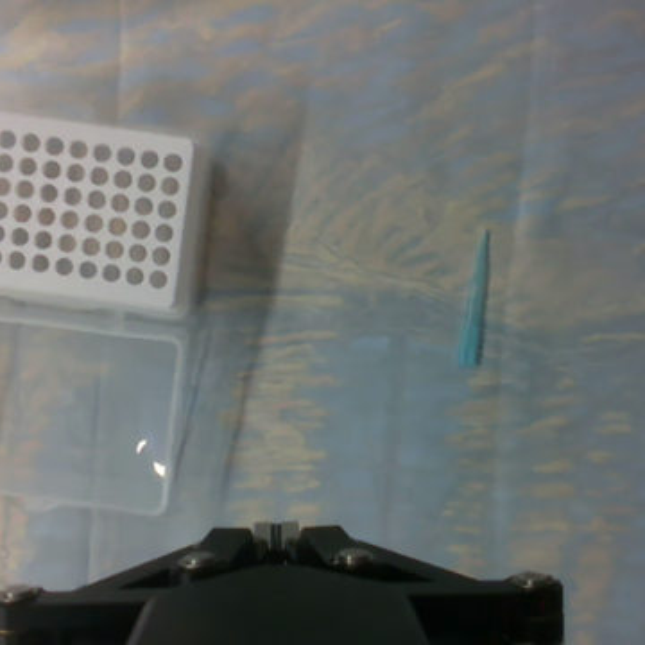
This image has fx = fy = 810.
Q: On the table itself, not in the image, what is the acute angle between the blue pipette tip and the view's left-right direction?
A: 83°
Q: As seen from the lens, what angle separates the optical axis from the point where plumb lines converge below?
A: 3°
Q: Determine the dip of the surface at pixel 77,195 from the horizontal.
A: 2°
